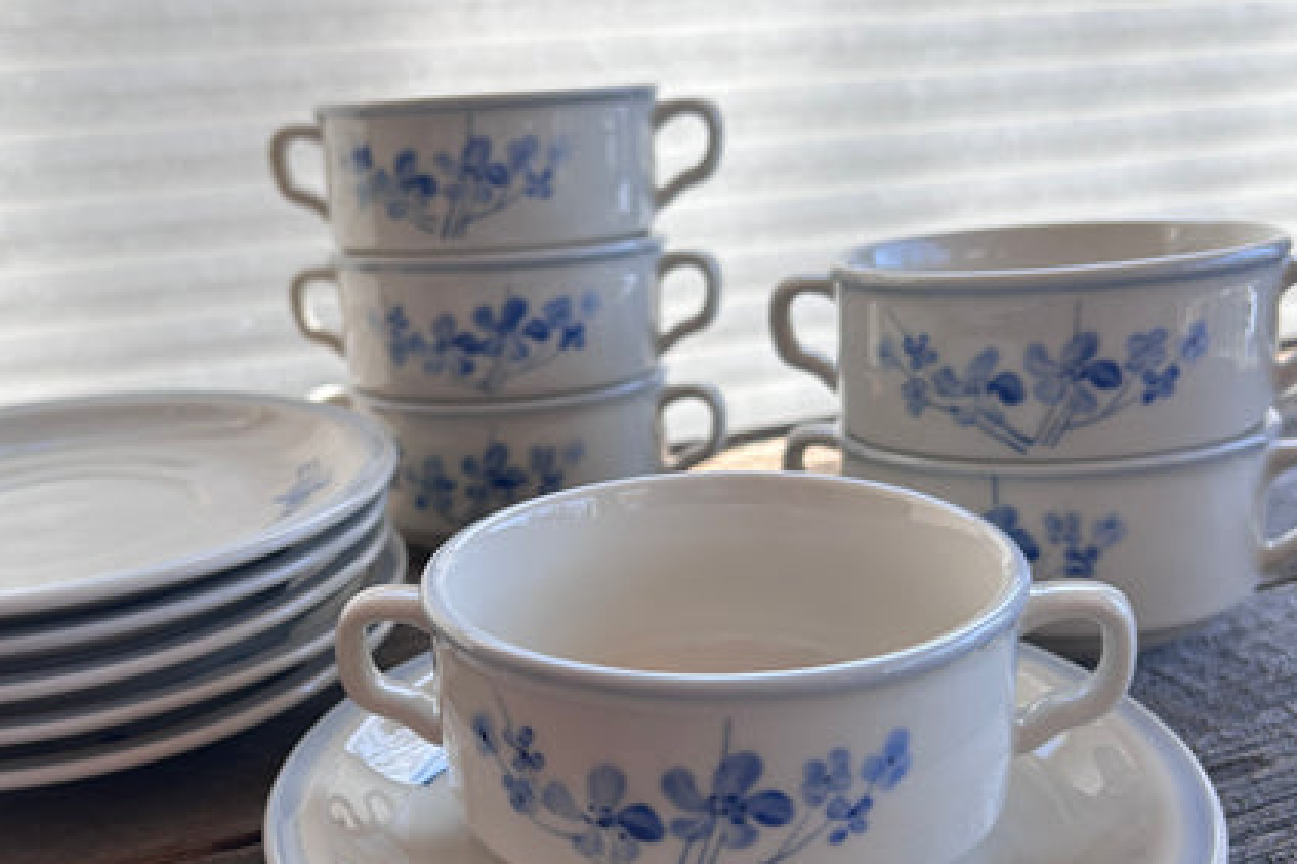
Taking depth into account, the porcelain cup at (733,693) and the stack of saucer at (26,591) are 155 millimeters apart.
For the porcelain cup at (733,693) versus the stack of saucer at (26,591), the deeper object is the stack of saucer.
